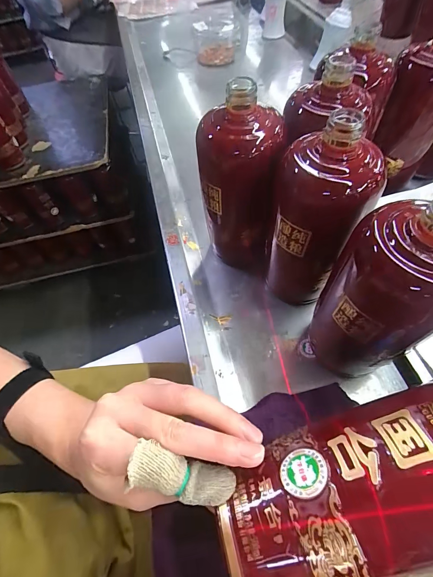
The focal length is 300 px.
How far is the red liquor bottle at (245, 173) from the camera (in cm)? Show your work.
Edge pixels: (240, 76), (239, 267)
Physical size: about 20.0 cm
Apparent size = sqrt((240 - 239)^2 + (267 - 76)^2) = 191 px
Depth = focal length * physical size / apparent size = 300 * 20.0 / 191 = 31.4 cm
